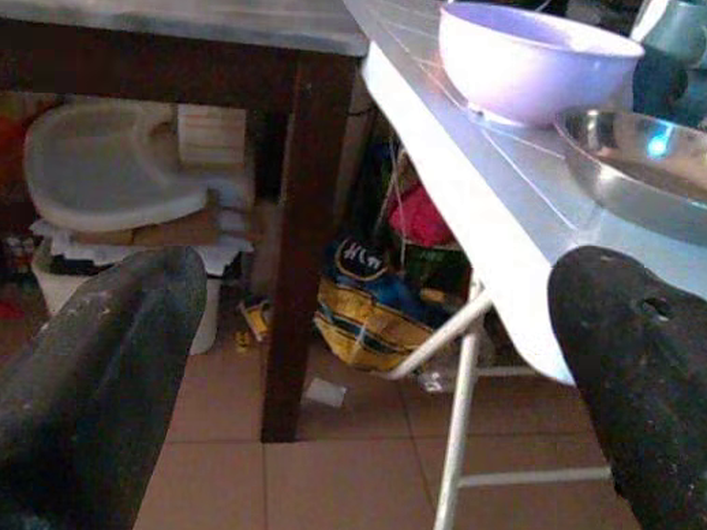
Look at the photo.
quick q: the spot at 141,372 under 4 centimetres from the cam? True or false?
Answer:
false
I'd like to know the distance between the spot at 456,189 and the spot at 601,3. Answer in cm.
Answer:
Around 65.5 centimetres, point to point.
With the spot at 617,290 as zero, what's the depth of the spot at 137,149 (cm)?
Answer:
The spot at 137,149 is 99.3 centimetres farther back.
how far away is the spot at 246,209 from the spot at 104,349
Answer in cm.
Answer:
approx 101.8 centimetres
Depth estimate for the spot at 104,349, please. Answer in cm.
Answer:
Roughly 6.5 centimetres from the viewpoint.
For this image, determine the depth of the spot at 601,3. Answer in cm.
Answer:
81.0 centimetres or so.
